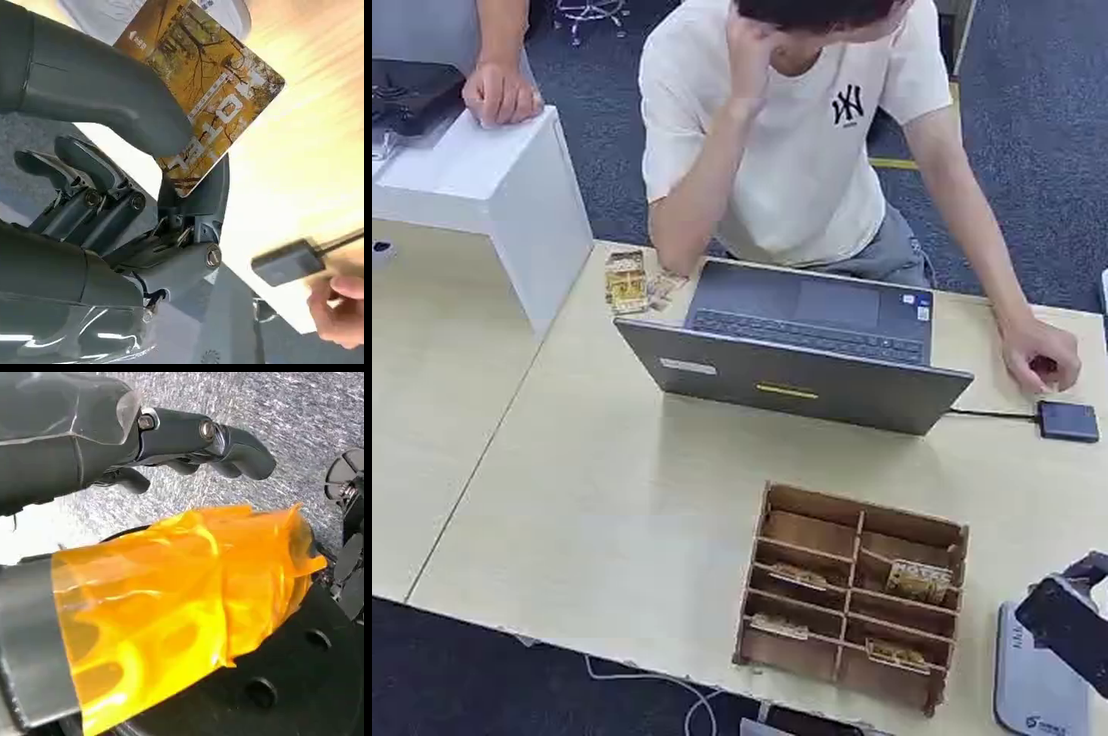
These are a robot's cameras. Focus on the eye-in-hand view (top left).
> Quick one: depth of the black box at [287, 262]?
It's 36.3 centimeters away.
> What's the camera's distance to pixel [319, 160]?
About 27.7 centimeters from the camera.
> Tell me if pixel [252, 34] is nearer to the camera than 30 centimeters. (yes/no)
yes
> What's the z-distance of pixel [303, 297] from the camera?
Somewhere near 44.3 centimeters.
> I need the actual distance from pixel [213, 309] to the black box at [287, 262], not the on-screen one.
It's about 128.5 centimeters.
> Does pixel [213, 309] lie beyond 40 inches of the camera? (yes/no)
yes
